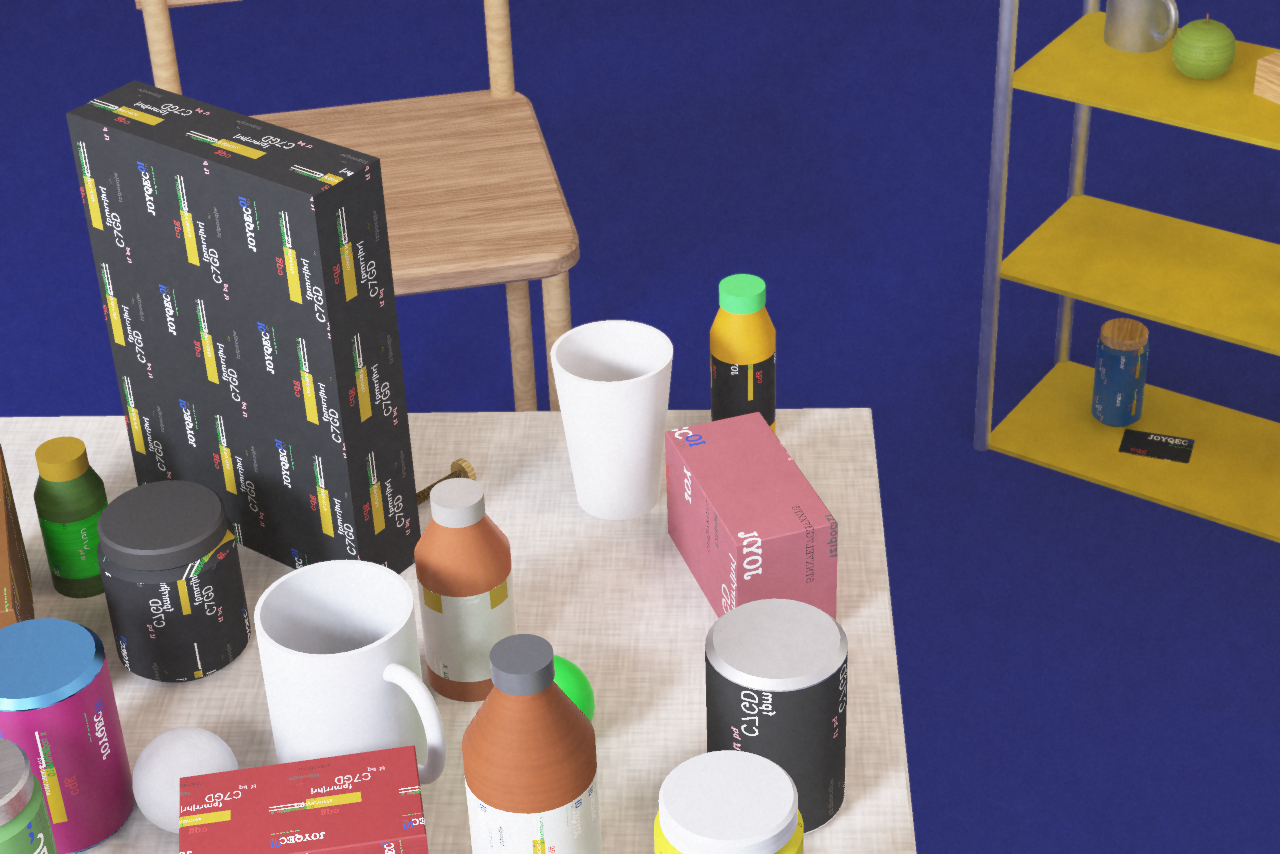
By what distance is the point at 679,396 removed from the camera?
9.446ft

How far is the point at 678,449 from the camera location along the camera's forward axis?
4.420 feet

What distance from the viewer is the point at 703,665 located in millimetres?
1298

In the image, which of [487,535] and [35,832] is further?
[487,535]

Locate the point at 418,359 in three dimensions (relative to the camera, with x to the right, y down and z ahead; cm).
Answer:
(-29.9, -9.1, 297.8)

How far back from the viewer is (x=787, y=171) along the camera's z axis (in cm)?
340.4

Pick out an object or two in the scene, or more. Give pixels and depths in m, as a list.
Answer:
- bottle [743, 352]: 1.439 m
- ball [173, 765]: 1.162 m

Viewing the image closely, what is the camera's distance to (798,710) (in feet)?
3.686

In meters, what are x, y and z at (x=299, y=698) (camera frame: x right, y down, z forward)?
(-0.178, 0.142, 1.158)

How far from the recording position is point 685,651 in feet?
4.296

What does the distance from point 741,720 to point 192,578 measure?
0.338 meters

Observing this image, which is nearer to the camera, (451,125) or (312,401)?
(312,401)

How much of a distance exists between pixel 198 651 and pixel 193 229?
0.805 ft

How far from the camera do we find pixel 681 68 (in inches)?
147.06

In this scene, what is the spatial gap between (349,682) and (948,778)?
4.019ft

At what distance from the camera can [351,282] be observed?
4.117 ft

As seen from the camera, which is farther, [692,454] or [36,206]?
[36,206]

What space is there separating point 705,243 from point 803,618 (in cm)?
209.8
